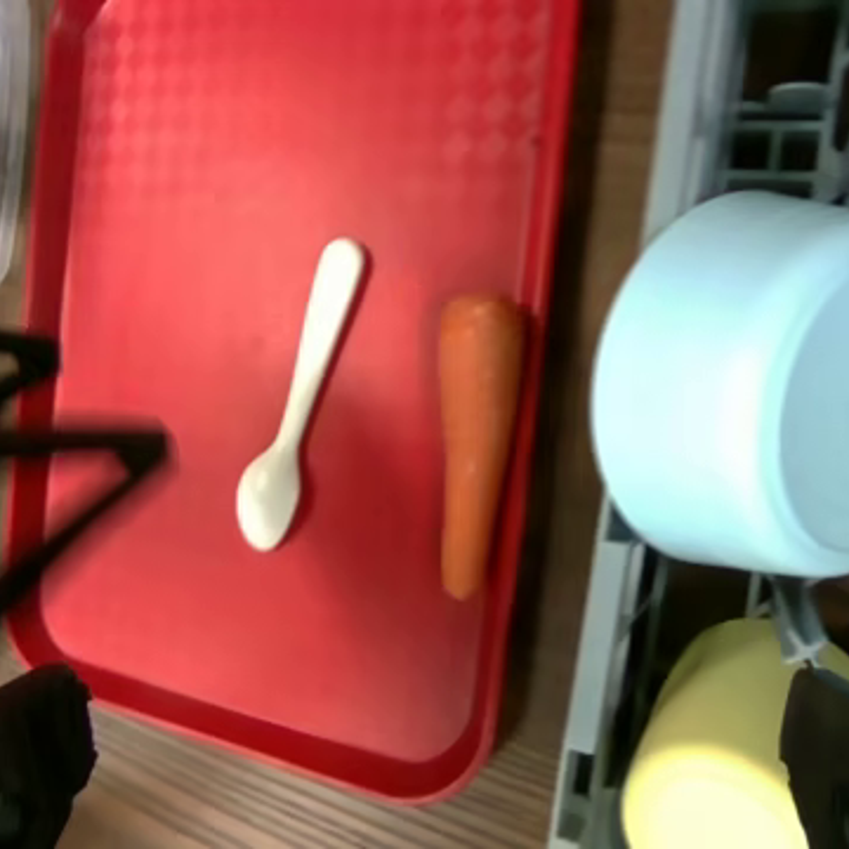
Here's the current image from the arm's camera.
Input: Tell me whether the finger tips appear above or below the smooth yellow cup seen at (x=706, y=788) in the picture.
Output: Above.
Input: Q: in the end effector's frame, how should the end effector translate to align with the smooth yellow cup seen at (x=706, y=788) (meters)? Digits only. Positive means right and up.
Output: (0.075, -0.108)
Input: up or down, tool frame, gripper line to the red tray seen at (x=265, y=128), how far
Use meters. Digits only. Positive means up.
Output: 0.046
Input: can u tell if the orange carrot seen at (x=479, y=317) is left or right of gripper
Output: right
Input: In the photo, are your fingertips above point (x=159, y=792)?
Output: Yes.
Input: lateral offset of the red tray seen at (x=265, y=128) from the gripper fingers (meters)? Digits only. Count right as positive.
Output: -0.088
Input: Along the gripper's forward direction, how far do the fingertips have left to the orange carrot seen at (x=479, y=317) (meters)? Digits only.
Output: 0.228
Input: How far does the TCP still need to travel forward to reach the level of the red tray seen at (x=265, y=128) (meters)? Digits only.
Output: 0.341
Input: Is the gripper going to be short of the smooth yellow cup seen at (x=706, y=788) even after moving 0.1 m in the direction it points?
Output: No.
